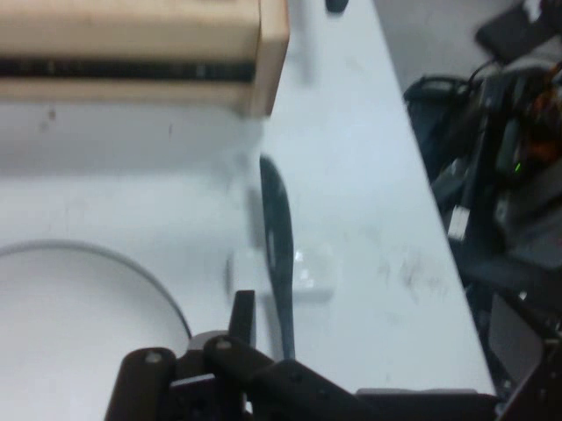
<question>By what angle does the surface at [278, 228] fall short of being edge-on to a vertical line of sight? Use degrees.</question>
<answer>78°</answer>
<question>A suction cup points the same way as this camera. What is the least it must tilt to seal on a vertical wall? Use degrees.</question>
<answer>68°</answer>
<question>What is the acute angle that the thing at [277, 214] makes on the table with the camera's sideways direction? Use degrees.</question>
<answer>84°</answer>
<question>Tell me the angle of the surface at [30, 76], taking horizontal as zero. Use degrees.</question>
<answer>84°</answer>
